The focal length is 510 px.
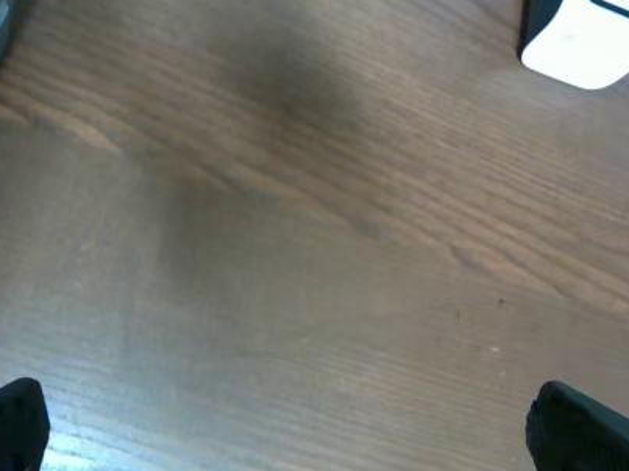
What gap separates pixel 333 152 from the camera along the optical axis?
37.1 cm

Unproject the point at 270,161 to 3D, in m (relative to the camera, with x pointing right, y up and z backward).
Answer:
(-0.031, 0.052, -0.356)

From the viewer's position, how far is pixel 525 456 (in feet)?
1.223

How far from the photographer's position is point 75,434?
290 mm

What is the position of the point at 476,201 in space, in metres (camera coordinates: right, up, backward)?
(0.125, 0.026, -0.399)

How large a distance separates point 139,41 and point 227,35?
0.062m

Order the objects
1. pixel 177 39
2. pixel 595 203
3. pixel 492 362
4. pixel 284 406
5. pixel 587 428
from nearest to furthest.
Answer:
pixel 587 428
pixel 284 406
pixel 177 39
pixel 492 362
pixel 595 203

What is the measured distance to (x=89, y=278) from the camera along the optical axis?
1.008ft

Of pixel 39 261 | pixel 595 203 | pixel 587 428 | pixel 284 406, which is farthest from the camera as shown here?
pixel 595 203

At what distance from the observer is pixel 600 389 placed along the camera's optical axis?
0.401 meters

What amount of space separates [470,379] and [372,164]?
0.171m

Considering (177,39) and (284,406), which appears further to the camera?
(177,39)

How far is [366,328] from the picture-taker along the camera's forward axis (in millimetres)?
355

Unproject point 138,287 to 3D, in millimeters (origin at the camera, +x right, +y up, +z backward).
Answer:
(-112, -33, -315)

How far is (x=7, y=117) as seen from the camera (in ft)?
1.015

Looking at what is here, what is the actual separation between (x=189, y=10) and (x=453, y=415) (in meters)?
0.345

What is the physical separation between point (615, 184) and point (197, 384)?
1.242 ft

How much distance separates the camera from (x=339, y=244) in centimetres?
36.0

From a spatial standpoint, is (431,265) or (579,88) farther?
(579,88)

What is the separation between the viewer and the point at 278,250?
1.136ft

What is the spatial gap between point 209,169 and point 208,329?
4.24 inches

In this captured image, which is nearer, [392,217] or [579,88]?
[392,217]

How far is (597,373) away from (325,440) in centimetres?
22.4
